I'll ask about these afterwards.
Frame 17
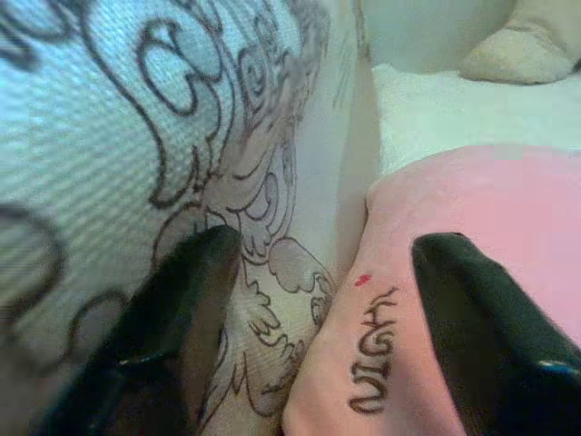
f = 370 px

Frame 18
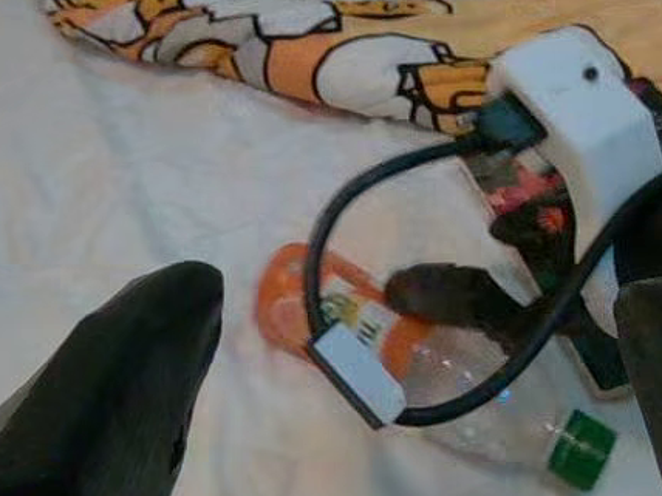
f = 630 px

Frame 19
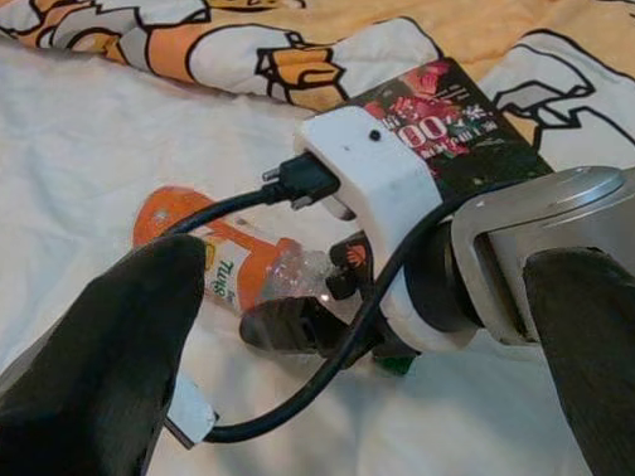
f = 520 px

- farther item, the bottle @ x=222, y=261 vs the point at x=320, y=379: bottle @ x=222, y=261
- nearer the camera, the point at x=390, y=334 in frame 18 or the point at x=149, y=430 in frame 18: point at x=149, y=430 in frame 18
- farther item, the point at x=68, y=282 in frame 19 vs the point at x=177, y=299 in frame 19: point at x=68, y=282 in frame 19
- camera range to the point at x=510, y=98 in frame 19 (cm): 43
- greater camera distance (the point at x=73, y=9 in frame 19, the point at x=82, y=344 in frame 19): point at x=73, y=9 in frame 19
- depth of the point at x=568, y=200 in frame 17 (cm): 20
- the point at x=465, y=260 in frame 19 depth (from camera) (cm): 19
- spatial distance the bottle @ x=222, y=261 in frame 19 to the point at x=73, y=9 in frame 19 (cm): 38
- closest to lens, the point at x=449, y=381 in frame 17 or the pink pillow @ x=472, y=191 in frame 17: point at x=449, y=381 in frame 17
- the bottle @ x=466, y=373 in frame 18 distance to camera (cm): 30
